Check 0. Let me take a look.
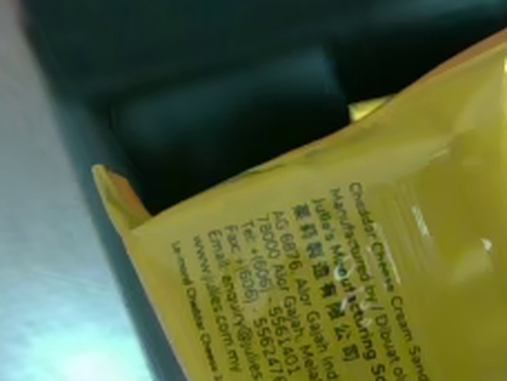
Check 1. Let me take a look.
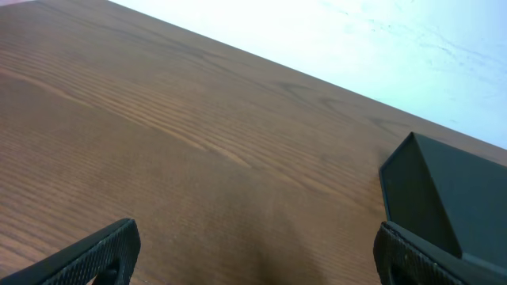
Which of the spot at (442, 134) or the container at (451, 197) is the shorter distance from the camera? The container at (451, 197) is the nearer one.
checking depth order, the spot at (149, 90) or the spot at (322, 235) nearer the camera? the spot at (322, 235)
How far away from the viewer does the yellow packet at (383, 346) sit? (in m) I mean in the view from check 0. 0.080 m.
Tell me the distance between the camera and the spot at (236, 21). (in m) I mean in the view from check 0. Looks like 0.129 m.
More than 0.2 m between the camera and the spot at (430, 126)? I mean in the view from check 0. no
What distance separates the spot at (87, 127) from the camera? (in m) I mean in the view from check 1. The depth is 0.302 m.
